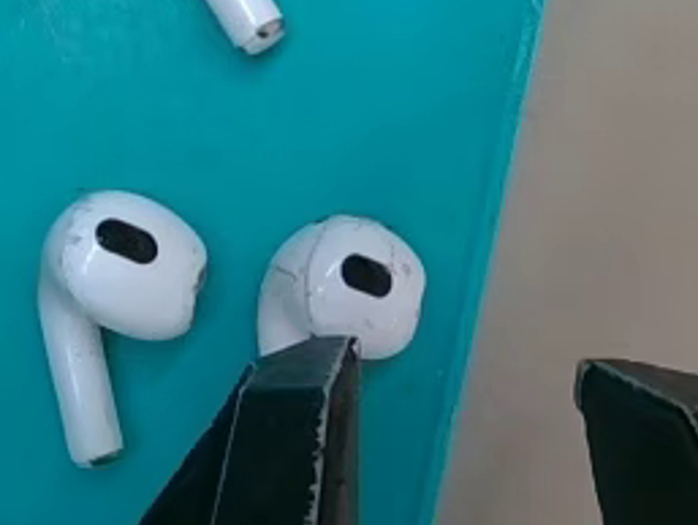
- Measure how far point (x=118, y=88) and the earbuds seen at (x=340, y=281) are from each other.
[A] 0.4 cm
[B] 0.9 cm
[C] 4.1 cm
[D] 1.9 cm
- C
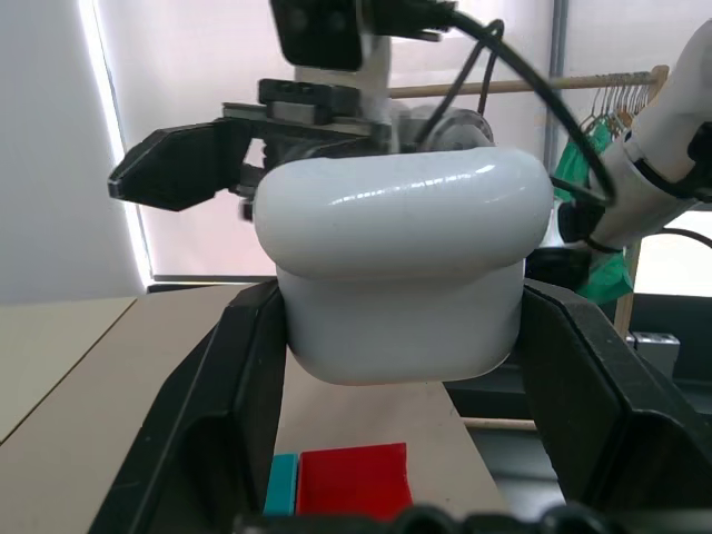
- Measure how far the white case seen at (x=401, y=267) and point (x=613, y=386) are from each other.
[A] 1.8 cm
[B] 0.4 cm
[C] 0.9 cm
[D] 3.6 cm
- D
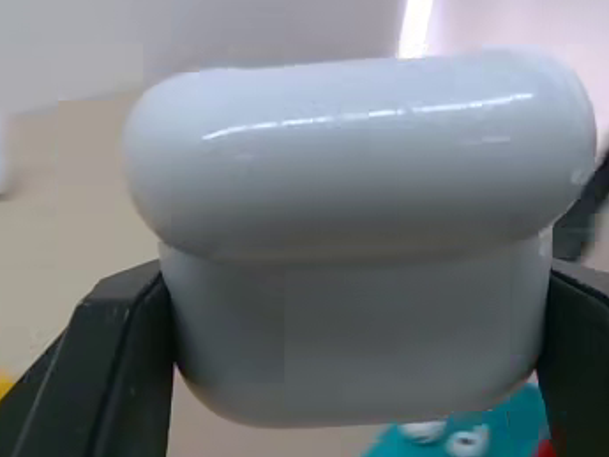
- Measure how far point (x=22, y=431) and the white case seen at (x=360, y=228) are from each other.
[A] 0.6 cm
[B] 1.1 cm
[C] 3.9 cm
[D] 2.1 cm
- C
